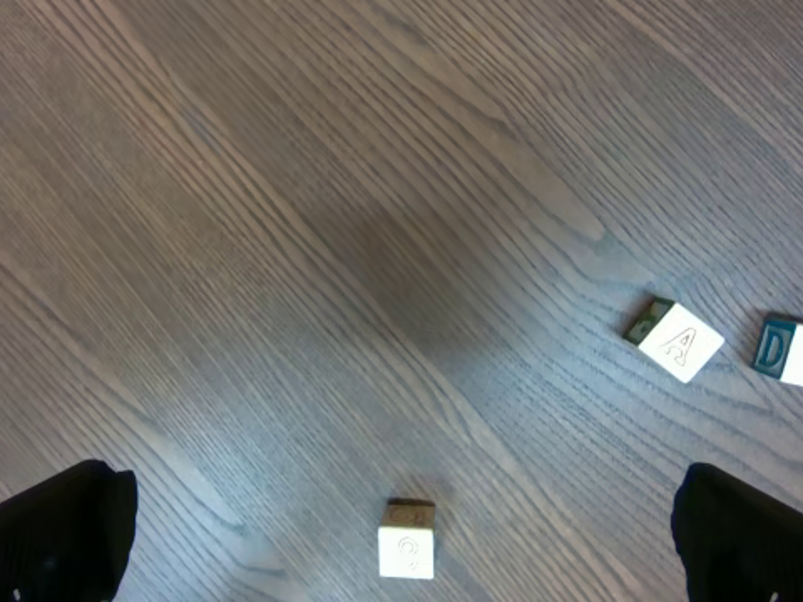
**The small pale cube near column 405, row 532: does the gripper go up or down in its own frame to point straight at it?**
down

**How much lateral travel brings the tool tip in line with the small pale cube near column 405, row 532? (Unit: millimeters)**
13 to the right

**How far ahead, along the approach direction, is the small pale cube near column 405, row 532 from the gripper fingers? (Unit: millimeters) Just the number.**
145

